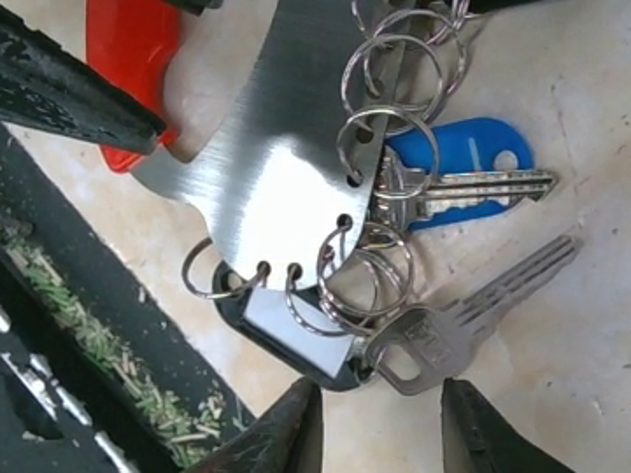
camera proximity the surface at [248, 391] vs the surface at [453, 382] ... the surface at [453, 382]
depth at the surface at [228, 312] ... 7.2 inches
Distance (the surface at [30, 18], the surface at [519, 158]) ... 5.5 inches
